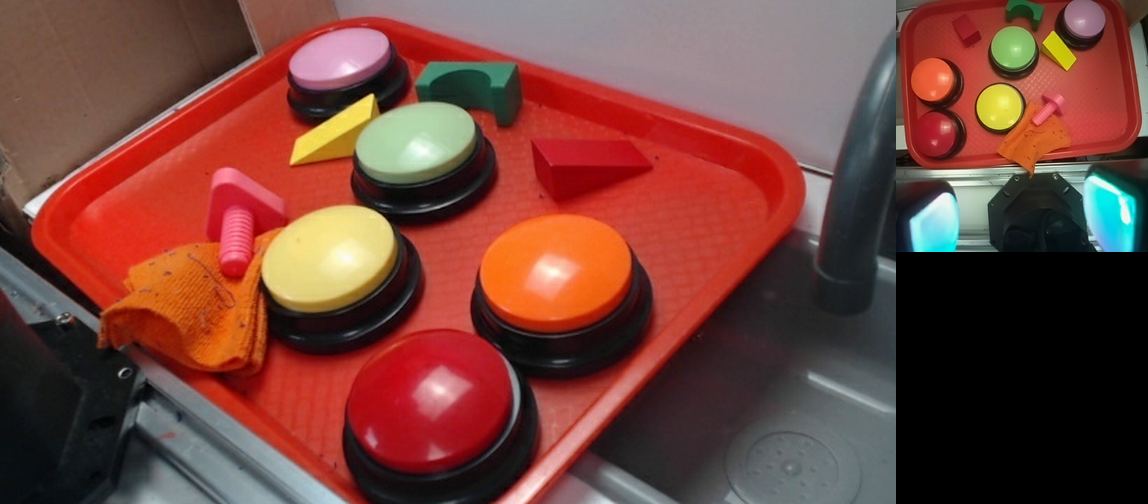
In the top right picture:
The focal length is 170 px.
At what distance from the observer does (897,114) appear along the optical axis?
31.6cm

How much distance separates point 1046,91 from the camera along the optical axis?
302 mm

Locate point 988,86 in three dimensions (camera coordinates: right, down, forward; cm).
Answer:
(-5.6, -6.5, 28.5)

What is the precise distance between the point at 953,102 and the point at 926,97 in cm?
4.5

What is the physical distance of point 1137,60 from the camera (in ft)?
1.08

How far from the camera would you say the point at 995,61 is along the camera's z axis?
0.944ft

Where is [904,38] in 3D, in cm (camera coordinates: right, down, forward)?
(-21.6, -16.2, 30.0)

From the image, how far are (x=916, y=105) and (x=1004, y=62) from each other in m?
0.18

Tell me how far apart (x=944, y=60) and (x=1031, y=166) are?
23.3 centimetres

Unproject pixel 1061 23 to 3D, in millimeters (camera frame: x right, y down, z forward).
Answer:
(68, -178, 294)

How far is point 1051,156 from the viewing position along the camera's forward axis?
295 millimetres

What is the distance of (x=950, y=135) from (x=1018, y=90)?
0.13 metres

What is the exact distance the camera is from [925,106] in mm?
306

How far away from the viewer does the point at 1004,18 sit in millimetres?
318

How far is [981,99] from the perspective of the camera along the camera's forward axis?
0.914 feet

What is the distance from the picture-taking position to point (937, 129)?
0.27 m

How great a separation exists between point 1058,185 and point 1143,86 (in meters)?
0.26

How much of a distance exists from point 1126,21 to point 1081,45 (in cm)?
11.3
